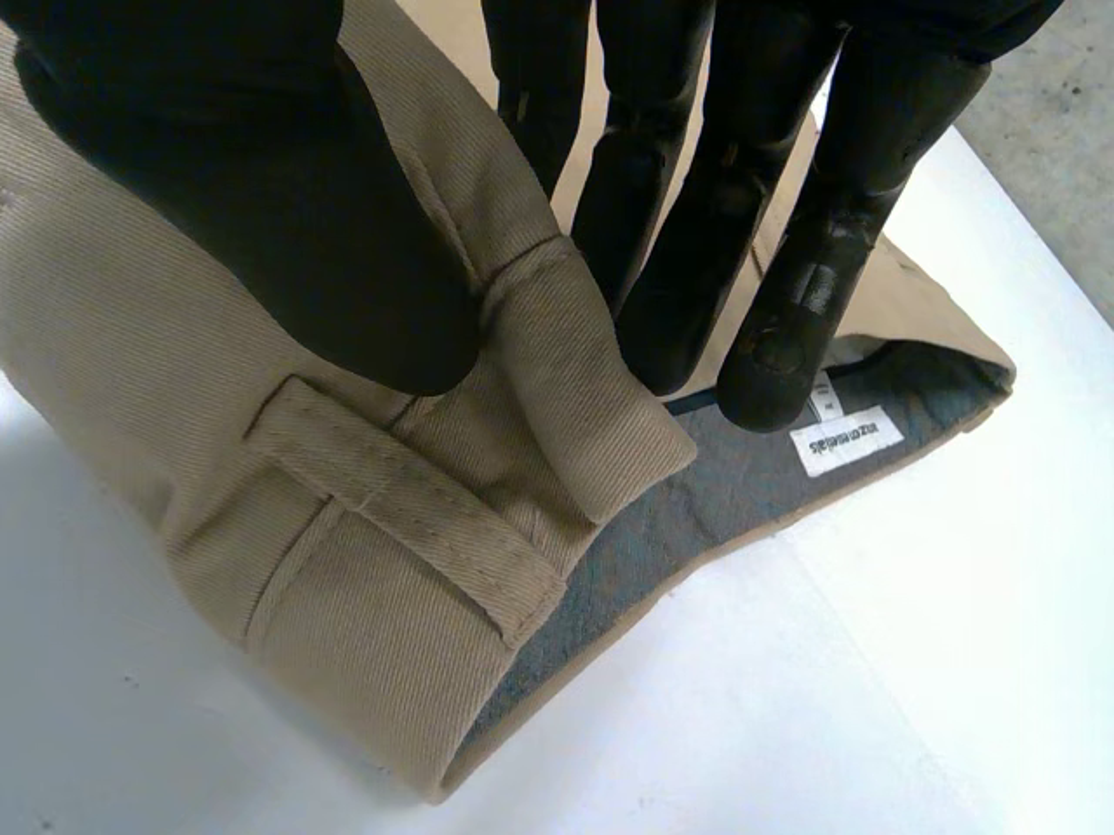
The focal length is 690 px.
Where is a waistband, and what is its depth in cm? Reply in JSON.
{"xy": [418, 503], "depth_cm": 11.1}
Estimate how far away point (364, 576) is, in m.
0.112
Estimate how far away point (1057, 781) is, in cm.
23.8
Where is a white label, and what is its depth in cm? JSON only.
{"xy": [850, 440], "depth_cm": 25.8}
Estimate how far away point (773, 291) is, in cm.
11.6
